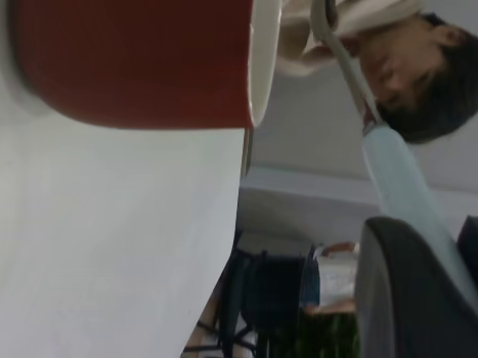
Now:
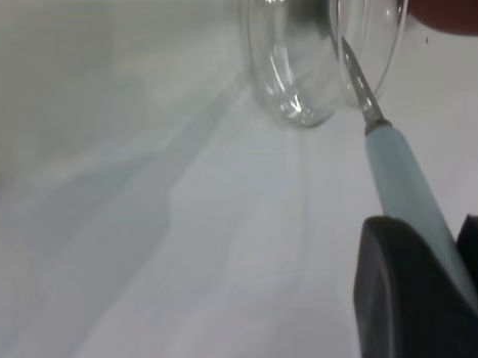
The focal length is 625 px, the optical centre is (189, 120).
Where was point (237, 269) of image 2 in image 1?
out of view
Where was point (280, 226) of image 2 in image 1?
out of view
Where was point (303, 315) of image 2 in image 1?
out of view
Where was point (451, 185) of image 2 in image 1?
[155, 257]
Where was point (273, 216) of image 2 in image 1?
out of view
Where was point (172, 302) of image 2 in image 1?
out of view
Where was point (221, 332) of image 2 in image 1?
out of view
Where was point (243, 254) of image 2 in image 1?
out of view
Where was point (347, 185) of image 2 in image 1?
out of view
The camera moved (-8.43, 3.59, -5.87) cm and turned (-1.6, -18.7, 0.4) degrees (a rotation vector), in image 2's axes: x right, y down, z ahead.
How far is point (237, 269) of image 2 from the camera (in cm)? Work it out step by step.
In image 1: out of view, so can't triangulate
Depth ≈ 19.7 cm
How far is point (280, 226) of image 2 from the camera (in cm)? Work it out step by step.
In image 1: out of view, so can't triangulate
Depth ≈ 22.2 cm
